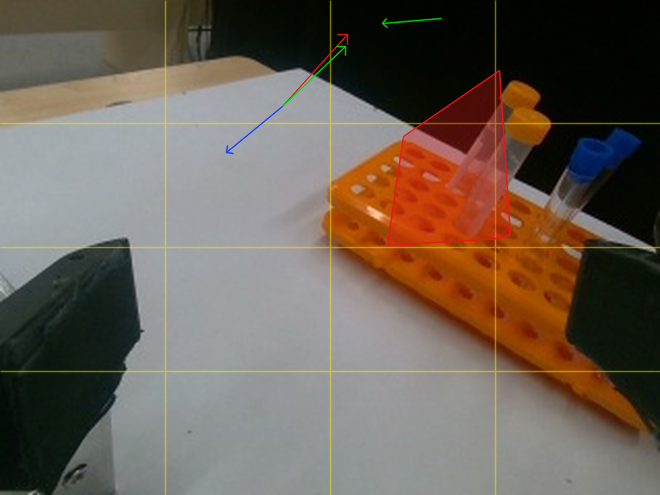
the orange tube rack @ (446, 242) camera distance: 29cm
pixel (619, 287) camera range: 8cm
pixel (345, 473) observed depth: 20cm
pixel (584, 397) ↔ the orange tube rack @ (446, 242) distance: 12cm
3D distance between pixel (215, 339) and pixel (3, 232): 15cm
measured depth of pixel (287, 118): 47cm
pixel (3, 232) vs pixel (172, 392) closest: Pixel (172, 392)
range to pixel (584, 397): 28cm
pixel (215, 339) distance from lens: 24cm
